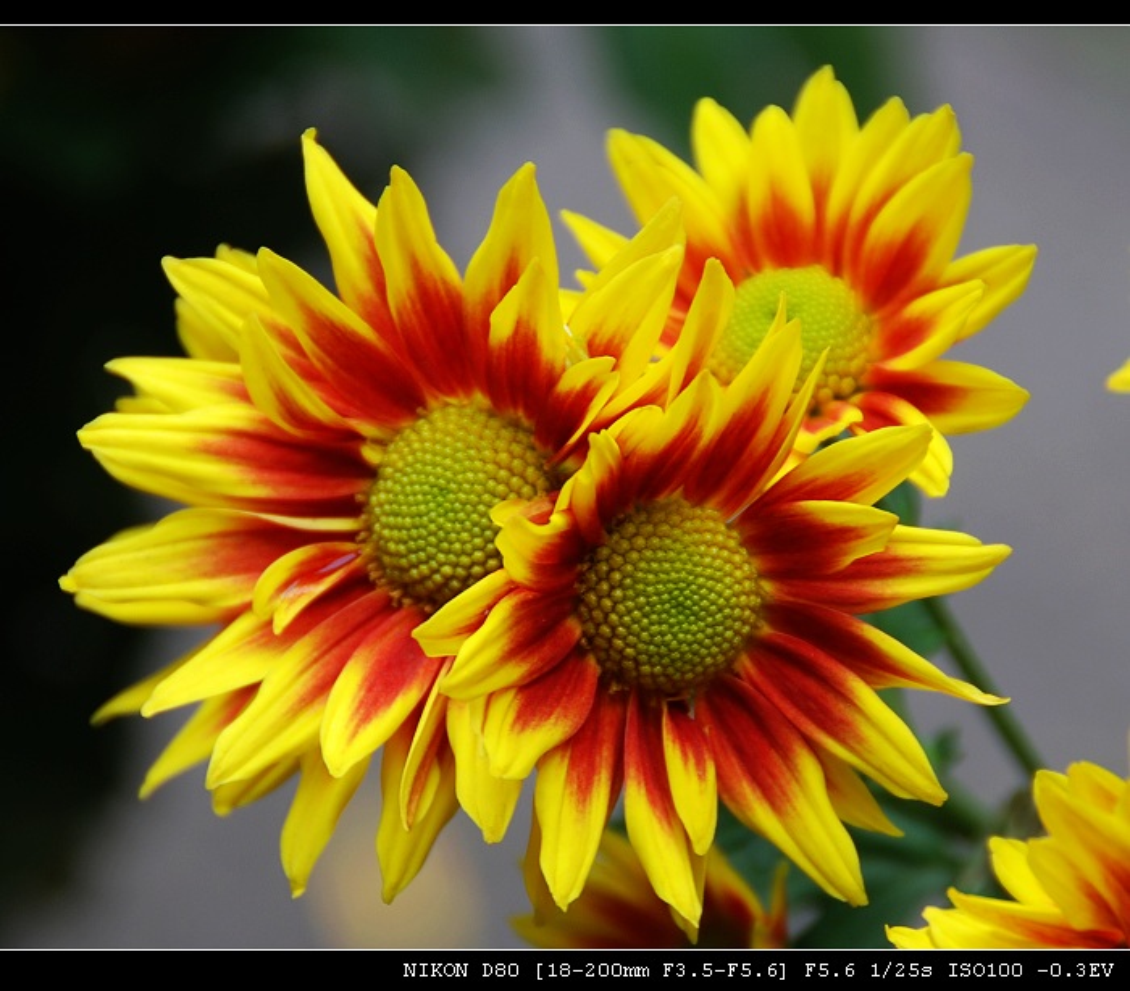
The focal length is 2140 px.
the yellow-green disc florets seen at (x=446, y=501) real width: 16 mm.
